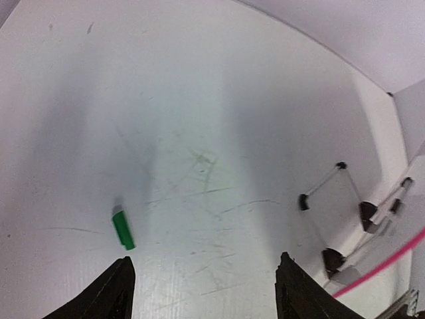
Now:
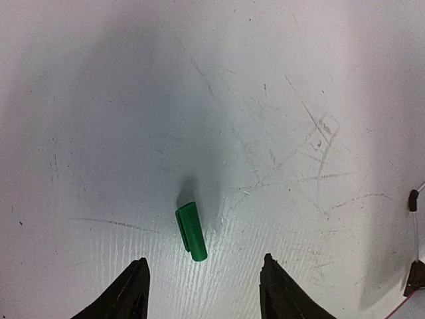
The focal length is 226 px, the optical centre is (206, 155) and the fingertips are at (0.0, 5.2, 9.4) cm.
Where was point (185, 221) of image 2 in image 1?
[118, 224]
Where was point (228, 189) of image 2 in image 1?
[143, 202]
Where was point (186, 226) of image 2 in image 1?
[119, 227]
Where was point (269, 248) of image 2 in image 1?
[179, 242]
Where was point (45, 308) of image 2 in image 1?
[27, 302]
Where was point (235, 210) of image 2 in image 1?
[149, 216]
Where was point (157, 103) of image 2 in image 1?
[94, 153]
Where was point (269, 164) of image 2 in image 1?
[168, 186]
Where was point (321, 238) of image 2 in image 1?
[218, 235]
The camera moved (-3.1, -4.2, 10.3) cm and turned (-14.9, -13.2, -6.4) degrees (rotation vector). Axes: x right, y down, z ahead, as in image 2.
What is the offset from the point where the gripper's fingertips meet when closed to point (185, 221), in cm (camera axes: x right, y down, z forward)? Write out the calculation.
In image 1: (118, 224)
Lens distortion: noticeable, but triangulation still works here
Without the rotation = (118, 224) rotated by (14.9, 13.2, 6.4) degrees = (173, 154)
Parallax in y = 154 − 221 = -67 px
Pixels from centre = 154 − 155 = -1 px
Depth = (focal length × move down − pixels from centre × move ahead) ÷ parallax = (226 × (-4.2) − (-1) × 10.3) ÷ (-67) = (-949.2 − (-10.3)) ÷ (-67) = -938.9 ÷ (-67) = 14.0 cm
Right of the camera = (x − centre x) × depth ÷ focal length = (185 − 206) × 14.0 ÷ 226 = -1.3 cm
Down from the camera = (y − centre y) × depth ÷ focal length = (221 − 155) × 14.0 ÷ 226 = 4.1 cm
Offset = (right, down, depth) − fingertips = (-1.3, 4.1, 14.0) − (0.0, 5.2, 9.4) = (-1.3, -1.1, 4.6) cm
Between the fingers? no
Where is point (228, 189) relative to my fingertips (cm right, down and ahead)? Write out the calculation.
In image 1: (143, 202)
Lens distortion: small
Without the rotation = (143, 202) rotated by (14.9, 13.2, 6.4) degrees = (196, 138)
Parallax in y = 138 − 189 = -51 px
Pixels from centre = 138 − 155 = -17 px
Depth = (focal length × move down − pixels from centre × move ahead) ÷ parallax = (226 × (-4.2) − (-17) × 10.3) ÷ (-51) = (-949.2 − (-175.1)) ÷ (-51) = -774.1 ÷ (-51) = 15.2 cm
Right of the camera = (x − centre x) × depth ÷ focal length = (228 − 206) × 15.2 ÷ 226 = 1.5 cm
Down from the camera = (y − centre y) × depth ÷ focal length = (189 − 155) × 15.2 ÷ 226 = 2.3 cm
Offset = (right, down, depth) − fingertips = (1.5, 2.3, 15.2) − (0.0, 5.2, 9.4) = (1.5, -2.9, 5.8) cm
Between the fingers? no
